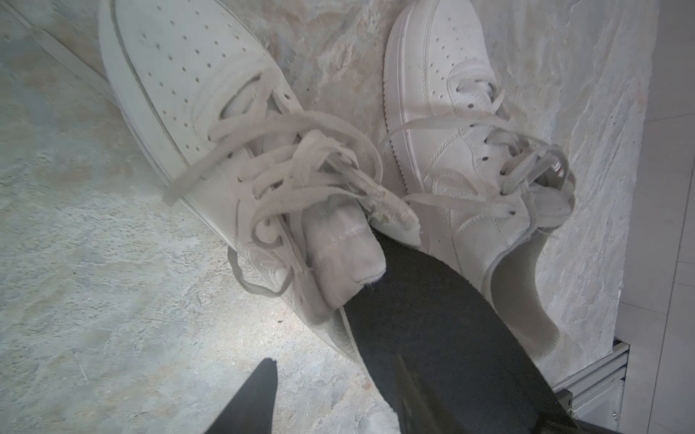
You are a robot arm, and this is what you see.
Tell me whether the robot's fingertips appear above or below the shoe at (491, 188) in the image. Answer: below
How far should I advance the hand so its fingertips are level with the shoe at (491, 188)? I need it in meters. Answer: about 0.091 meters
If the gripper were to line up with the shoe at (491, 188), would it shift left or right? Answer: right
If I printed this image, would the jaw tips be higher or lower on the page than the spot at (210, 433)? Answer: higher
